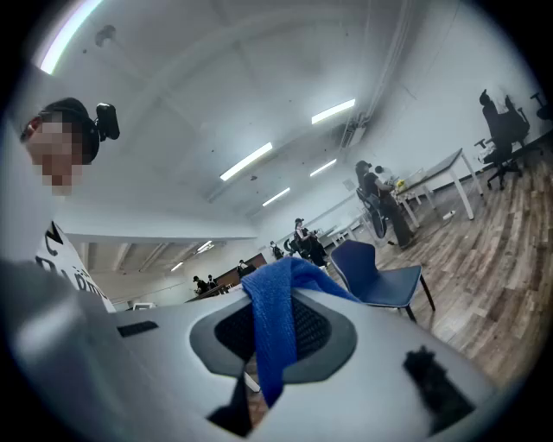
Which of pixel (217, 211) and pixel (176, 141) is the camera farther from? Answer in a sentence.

Comparing how far pixel (217, 211) and pixel (176, 141) are from the camera, the farther is pixel (217, 211).

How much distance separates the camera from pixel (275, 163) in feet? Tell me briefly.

Pixel (275, 163) has a depth from the camera of 14 feet.

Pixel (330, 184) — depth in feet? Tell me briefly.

Pixel (330, 184) has a depth from the camera of 19 feet.

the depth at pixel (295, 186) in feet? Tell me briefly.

The depth at pixel (295, 186) is 20 feet.

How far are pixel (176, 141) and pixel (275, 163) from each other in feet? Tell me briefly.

The 3D distance between pixel (176, 141) and pixel (275, 163) comes to 10 feet.

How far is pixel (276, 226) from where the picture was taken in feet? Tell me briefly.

Pixel (276, 226) appears at a camera distance of 20 feet.

